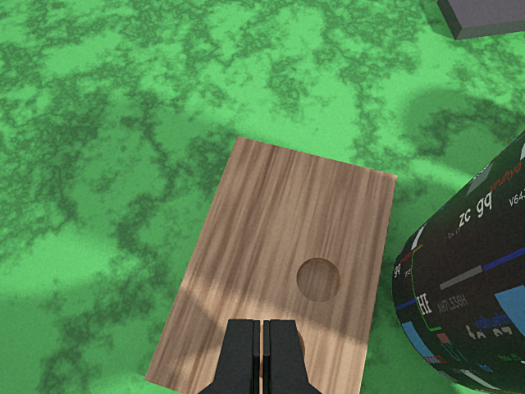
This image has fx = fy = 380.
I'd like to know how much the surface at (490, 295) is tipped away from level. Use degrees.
90°
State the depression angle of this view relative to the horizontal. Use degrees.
66°
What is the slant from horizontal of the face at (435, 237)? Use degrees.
90°
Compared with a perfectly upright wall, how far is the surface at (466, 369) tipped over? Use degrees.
0°
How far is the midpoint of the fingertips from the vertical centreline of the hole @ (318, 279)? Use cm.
4 cm
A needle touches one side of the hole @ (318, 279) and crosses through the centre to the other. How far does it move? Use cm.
2 cm
